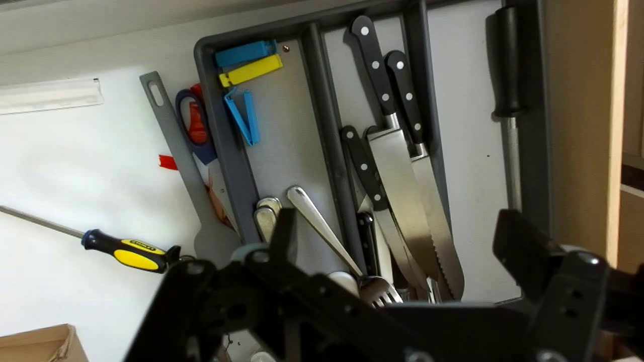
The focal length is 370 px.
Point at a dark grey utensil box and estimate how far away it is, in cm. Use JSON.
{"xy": [322, 101], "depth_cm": 37.8}
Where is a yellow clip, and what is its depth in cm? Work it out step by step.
Location: (251, 71)
Endpoints: (220, 82), (280, 60)
Span in pixels = √((280 - 220)² + (82 - 60)²) = 64 px
Real span ≈ 6.4 cm
Distance from the camera = focal length × real span / span in pixels = 370 × 6.4 / 64 = 37.0 cm
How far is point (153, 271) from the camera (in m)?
0.420
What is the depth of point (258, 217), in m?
0.411
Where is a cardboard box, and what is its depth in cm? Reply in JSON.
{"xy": [41, 344], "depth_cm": 45.3}
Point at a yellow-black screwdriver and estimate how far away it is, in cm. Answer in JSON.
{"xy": [136, 254], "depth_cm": 41.3}
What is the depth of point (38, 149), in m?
0.397
